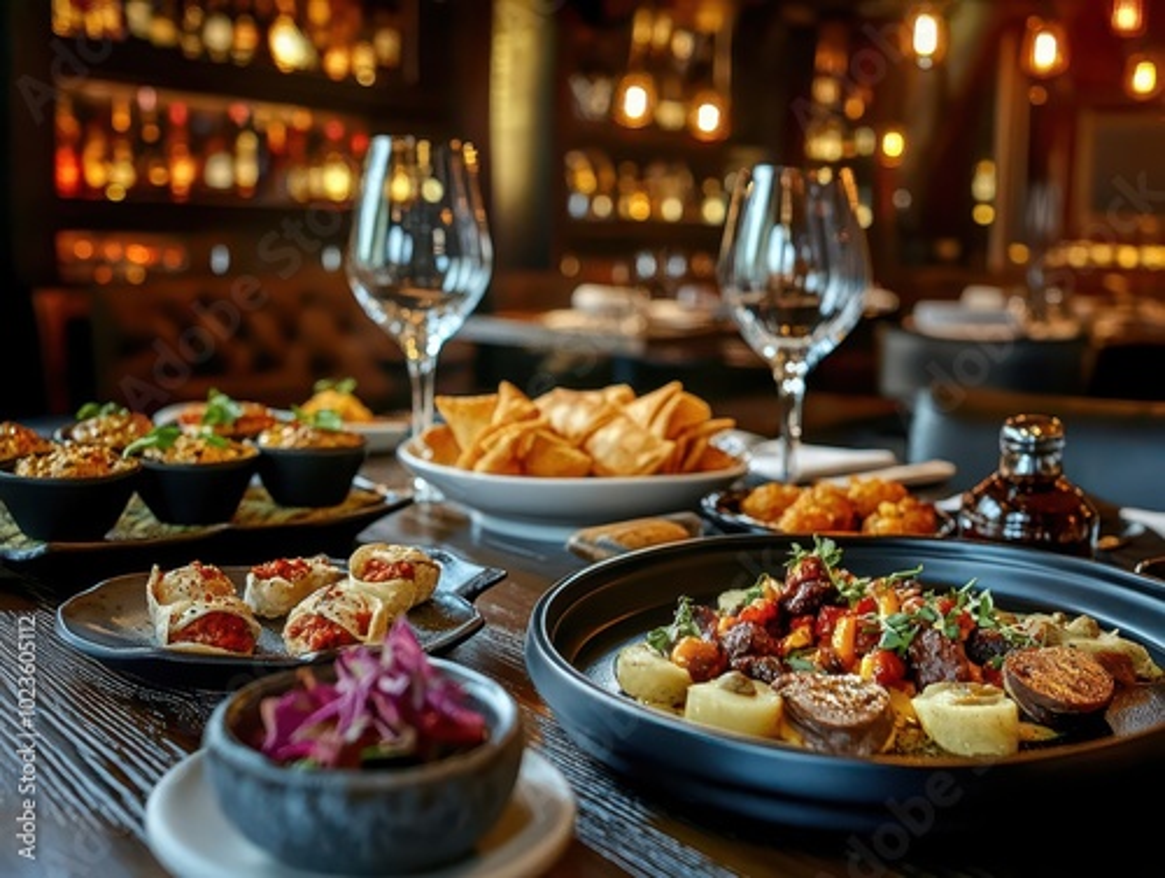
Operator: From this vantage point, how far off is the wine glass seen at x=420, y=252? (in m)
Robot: 1.39 meters
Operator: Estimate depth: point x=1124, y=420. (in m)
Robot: 1.64 meters
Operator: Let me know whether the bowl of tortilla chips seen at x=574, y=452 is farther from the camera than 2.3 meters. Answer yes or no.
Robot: No
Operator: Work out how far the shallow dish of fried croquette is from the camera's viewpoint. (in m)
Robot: 1.26 meters
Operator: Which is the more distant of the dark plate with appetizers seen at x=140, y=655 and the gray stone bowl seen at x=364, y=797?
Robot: The dark plate with appetizers
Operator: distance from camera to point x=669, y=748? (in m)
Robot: 0.86 meters
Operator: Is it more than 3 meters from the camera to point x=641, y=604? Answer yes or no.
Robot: No
